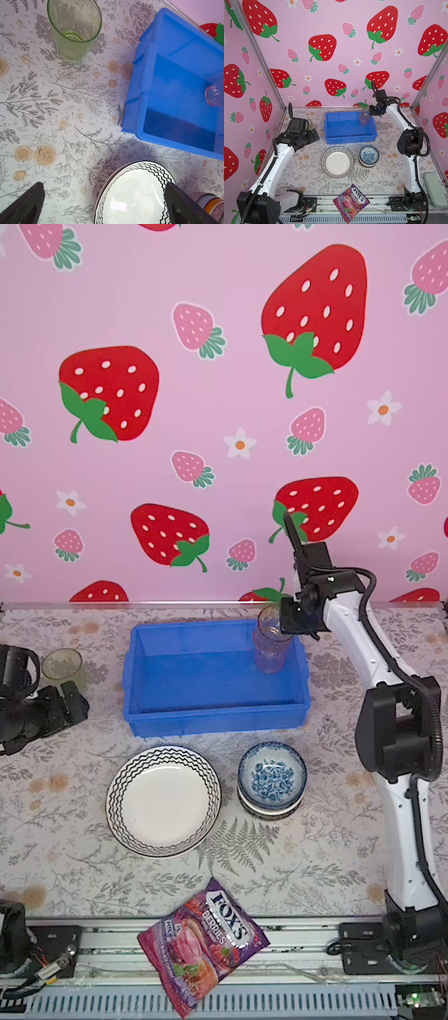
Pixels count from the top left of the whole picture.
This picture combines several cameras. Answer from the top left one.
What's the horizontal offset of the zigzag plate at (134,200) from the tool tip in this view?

7.2 centimetres right

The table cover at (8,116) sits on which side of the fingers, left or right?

Left

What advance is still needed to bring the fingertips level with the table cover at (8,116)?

~15.5 centimetres

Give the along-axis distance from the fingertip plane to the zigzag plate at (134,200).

~12.1 centimetres

